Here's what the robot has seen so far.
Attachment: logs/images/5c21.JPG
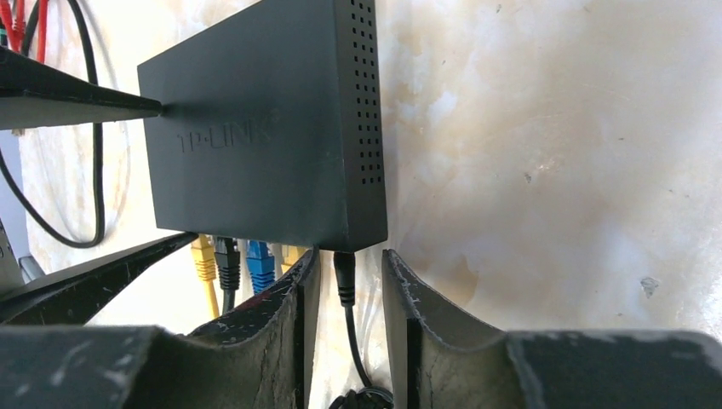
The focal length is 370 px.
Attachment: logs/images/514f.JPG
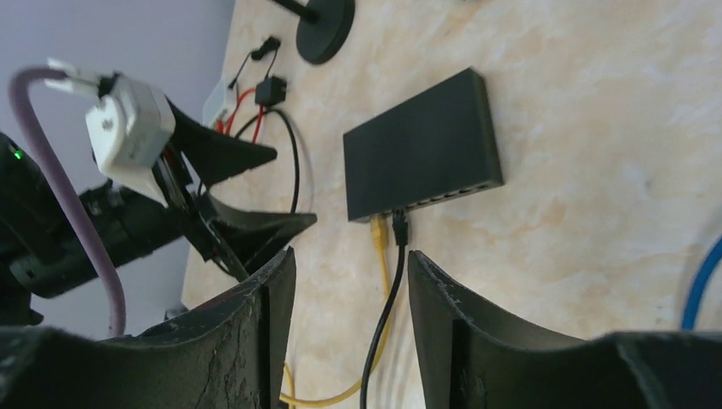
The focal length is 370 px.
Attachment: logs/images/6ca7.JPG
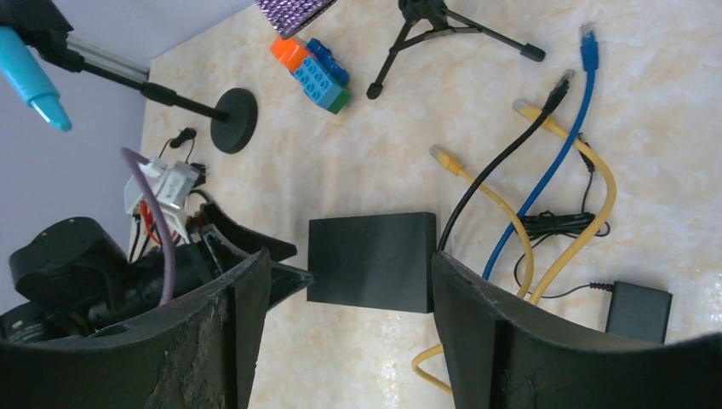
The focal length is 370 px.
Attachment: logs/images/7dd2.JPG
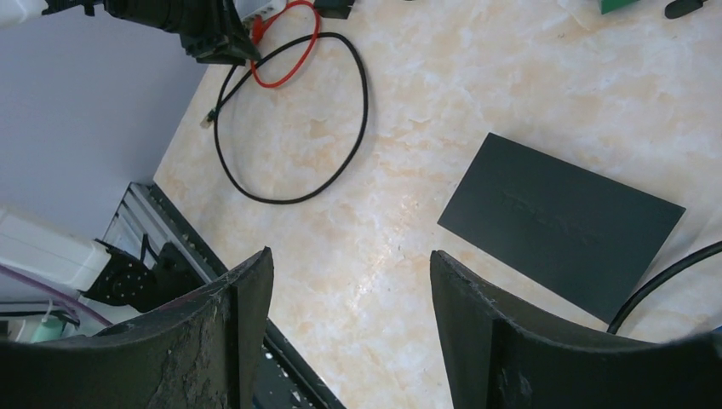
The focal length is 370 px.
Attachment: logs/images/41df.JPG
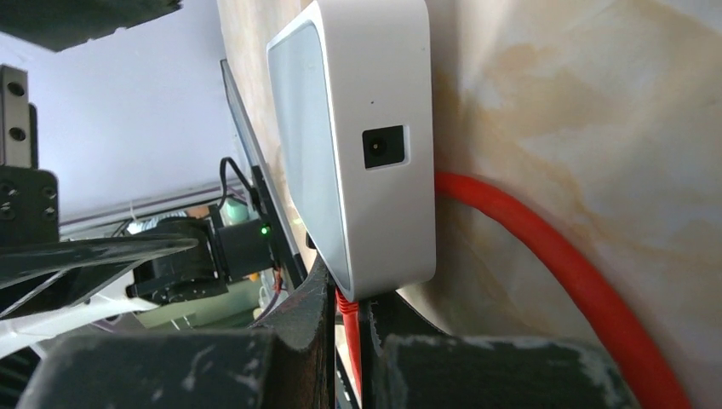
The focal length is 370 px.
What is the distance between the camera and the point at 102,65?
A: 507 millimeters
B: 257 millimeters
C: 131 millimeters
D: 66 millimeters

A

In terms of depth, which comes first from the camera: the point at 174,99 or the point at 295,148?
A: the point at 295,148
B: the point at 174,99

A

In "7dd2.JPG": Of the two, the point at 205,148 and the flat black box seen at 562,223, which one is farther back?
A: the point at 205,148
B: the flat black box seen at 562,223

A

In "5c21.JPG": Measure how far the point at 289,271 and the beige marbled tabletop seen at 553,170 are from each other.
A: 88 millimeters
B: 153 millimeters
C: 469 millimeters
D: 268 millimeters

A

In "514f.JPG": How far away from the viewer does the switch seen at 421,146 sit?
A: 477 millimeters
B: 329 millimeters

B

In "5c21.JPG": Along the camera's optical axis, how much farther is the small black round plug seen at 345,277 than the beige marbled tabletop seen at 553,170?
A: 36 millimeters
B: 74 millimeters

A

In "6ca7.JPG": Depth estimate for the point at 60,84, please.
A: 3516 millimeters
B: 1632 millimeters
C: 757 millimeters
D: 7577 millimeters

C

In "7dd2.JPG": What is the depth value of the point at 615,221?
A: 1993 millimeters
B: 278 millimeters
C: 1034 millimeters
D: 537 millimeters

B

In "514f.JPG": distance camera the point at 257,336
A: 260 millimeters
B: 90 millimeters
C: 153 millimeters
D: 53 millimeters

B

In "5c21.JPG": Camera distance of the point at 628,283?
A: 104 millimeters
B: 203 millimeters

A

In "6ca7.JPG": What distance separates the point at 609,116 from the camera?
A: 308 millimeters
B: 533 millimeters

A

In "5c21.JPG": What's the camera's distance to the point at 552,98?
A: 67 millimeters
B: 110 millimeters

B

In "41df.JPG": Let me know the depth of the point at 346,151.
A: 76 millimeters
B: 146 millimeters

A

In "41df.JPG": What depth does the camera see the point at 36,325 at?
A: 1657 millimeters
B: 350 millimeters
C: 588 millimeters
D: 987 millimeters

B

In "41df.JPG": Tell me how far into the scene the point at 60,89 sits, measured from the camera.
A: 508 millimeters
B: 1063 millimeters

A

